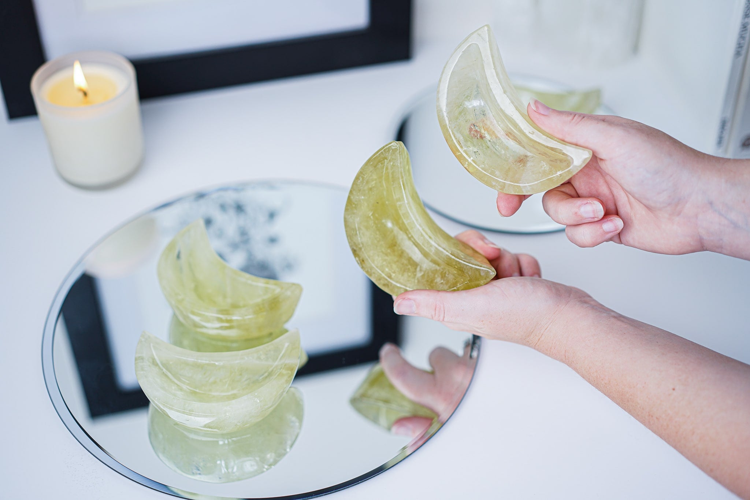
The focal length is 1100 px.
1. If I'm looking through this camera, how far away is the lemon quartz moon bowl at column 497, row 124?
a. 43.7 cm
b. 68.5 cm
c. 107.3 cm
b.
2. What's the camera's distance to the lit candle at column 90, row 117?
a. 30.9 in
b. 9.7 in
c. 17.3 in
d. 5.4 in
a.
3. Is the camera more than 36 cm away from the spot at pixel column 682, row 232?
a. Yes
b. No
a.
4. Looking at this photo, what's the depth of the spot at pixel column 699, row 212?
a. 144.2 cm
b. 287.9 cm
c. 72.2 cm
c.
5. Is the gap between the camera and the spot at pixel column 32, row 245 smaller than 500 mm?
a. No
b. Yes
a.
